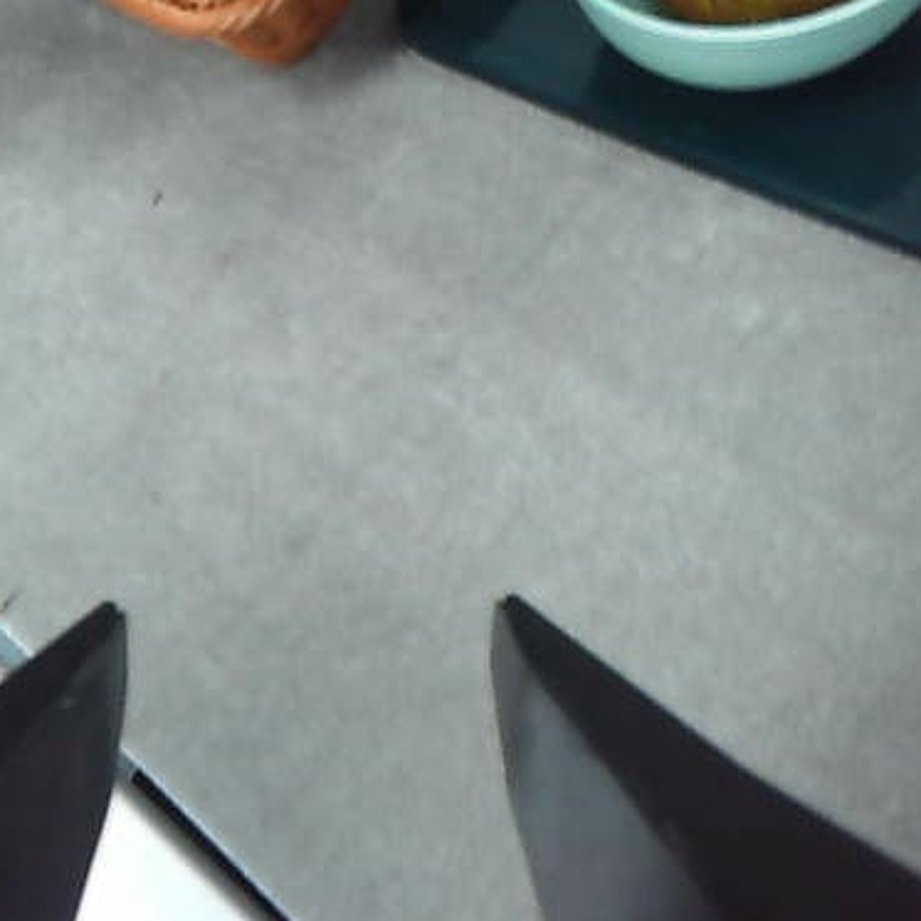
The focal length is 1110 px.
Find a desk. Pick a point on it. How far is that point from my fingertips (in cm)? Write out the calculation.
Where the fingertips would meet: at (312, 637), depth ≈ 12.3 cm
Desk: at (482, 401), depth ≈ 34.4 cm
Ahead = object depth - fingertip depth = 34.4 - 12.3 = 22.1 cm
Right of the fingertips ≈ 5.4 cm
Down from the fingertips ≈ -2.0 cm
Total distance = √(ahead² + right² + down²) = √(22.1² + 5.4² + (-2.0)²) = 22.8 cm
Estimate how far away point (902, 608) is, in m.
0.284
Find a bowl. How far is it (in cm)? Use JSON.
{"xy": [779, 50], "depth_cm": 30.5}
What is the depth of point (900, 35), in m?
0.346
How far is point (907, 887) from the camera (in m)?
0.070
